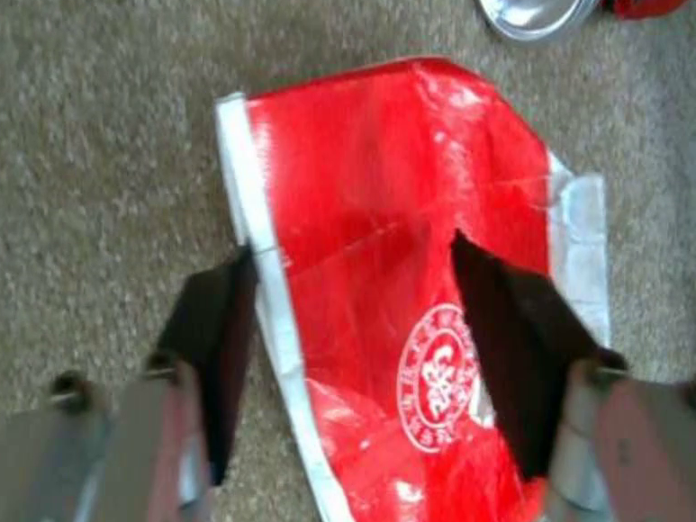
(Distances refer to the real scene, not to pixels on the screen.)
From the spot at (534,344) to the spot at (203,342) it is 7 cm.
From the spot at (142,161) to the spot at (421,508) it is 13 cm.
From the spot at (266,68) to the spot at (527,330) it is 11 cm.
